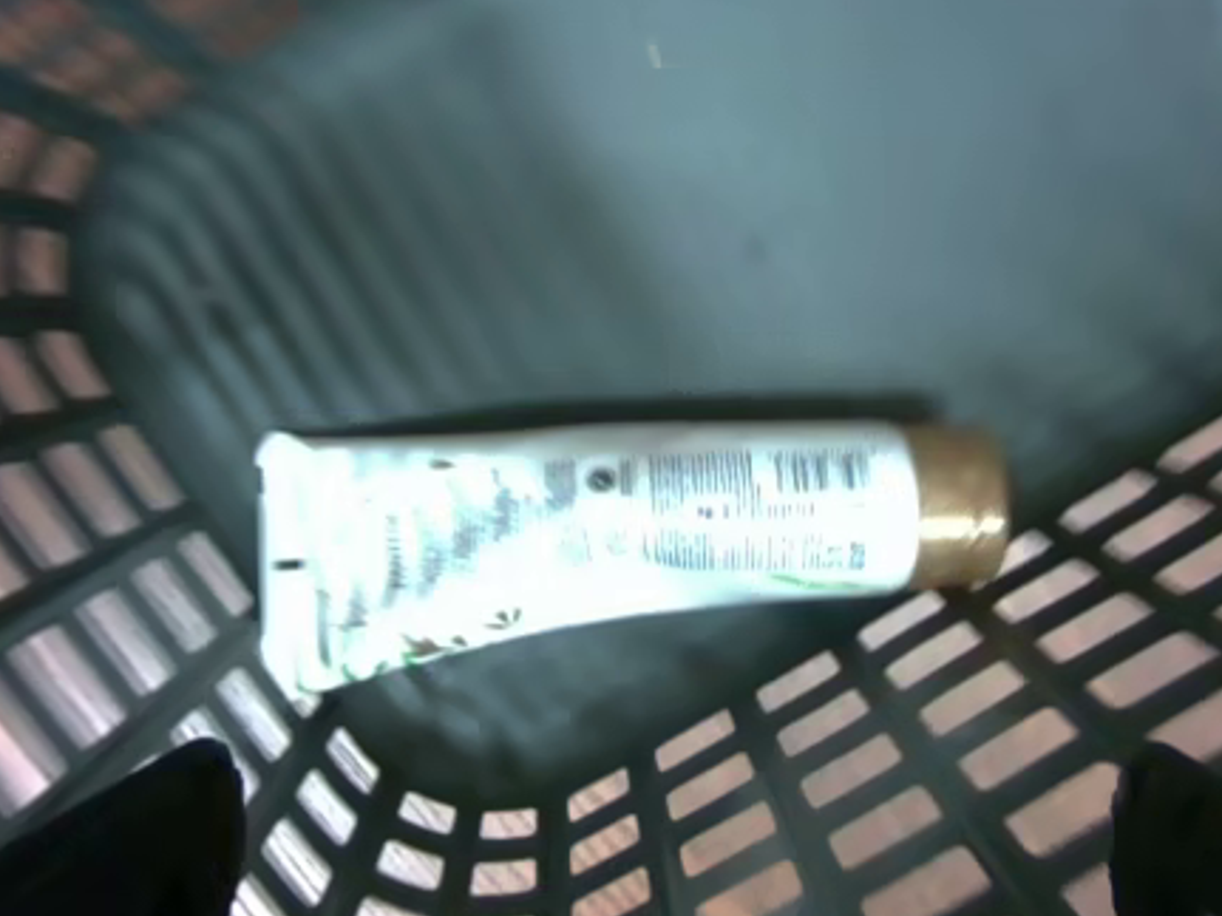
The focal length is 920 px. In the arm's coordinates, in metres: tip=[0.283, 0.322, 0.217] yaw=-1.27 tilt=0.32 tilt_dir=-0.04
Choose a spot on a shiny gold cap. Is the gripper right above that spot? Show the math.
Shiny gold cap: at (959, 503)
Spot straight below the gripper: (598, 501)
Gap right in the picture: about 0.097 m
Gap up in the picture: about 0.000 m
Picture right, in the arm's axes = (cos(yaw), sin(yaw)) = (cos(-1.27), sin(-1.27)) = (0.296, -0.955)
Picture up, in the arm's axes = (-sin(yaw), cos(yaw)) = (0.955, 0.296)
Move = gap right * picture right + gap up * picture up = 0.097 * (0.296, -0.955) + 0.000 * (0.955, 0.296) = (0.029, -0.093) m
Target = tip + move = (0.283, 0.322) + (0.029, -0.093) = (0.312, 0.229) m
Length of the move = sqrt(0.029^2 + (-0.093)^2) = 0.097 m
Lined up (within 0.02 m)? 0.097 >= 0.02, so no
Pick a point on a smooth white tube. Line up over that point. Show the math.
Smooth white tube: at (608, 534)
Spot straight below the gripper: (598, 501)
Gap right in the picture: about 0.002 m
Gap up in the picture: about -0.009 m
Picture right, in the arm's axes = (cos(yaw), sin(yaw)) = (cos(-1.27), sin(-1.27)) = (0.296, -0.955)
Picture up, in the arm's axes = (-sin(yaw), cos(yaw)) = (0.955, 0.296)
Move = gap right * picture right + gap up * picture up = 0.002 * (0.296, -0.955) + (-0.009) * (0.955, 0.296) = (-0.008, -0.005) m
Target = tip + move = (0.283, 0.322) + (-0.008, -0.005) = (0.275, 0.317) m
Length of the move = sqrt((-0.008)^2 + (-0.005)^2) = 0.009 m
Lined up already (within 0.02 m)? 0.009 < 0.02, so yes
